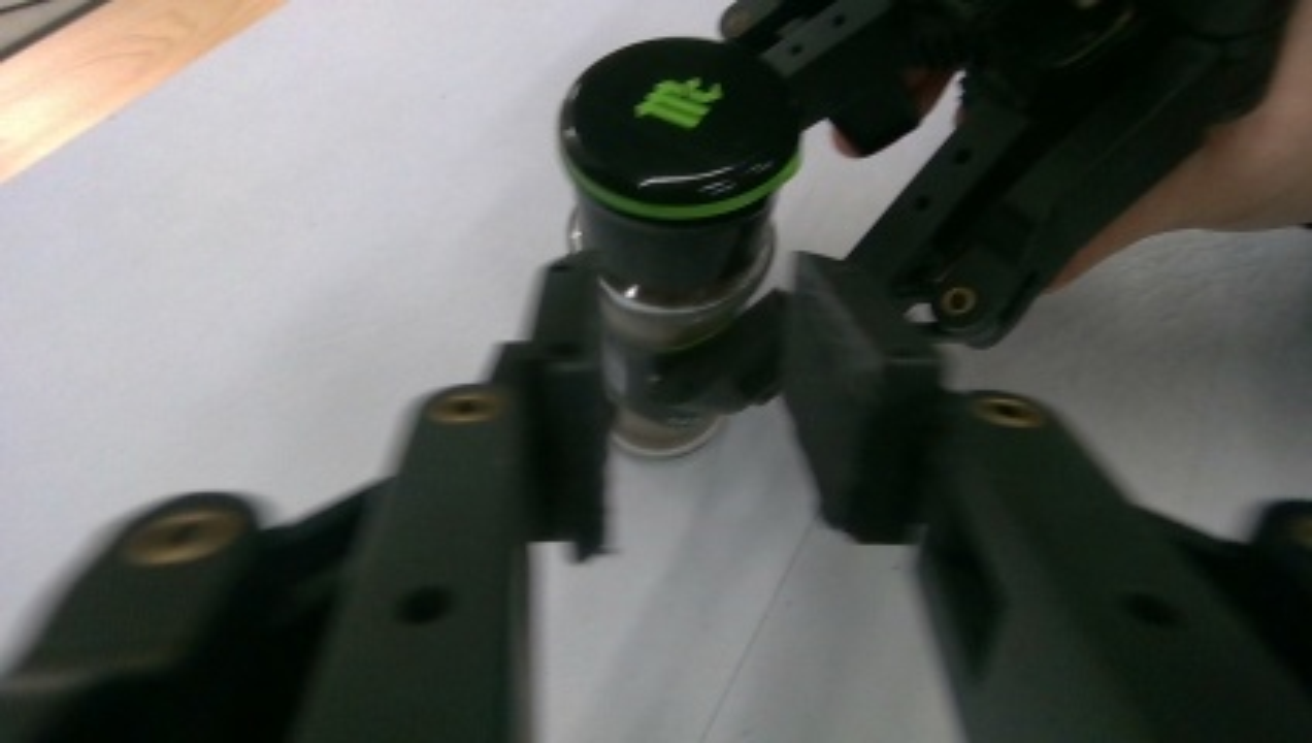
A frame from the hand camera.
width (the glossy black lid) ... 38 mm
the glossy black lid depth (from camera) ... 108 mm
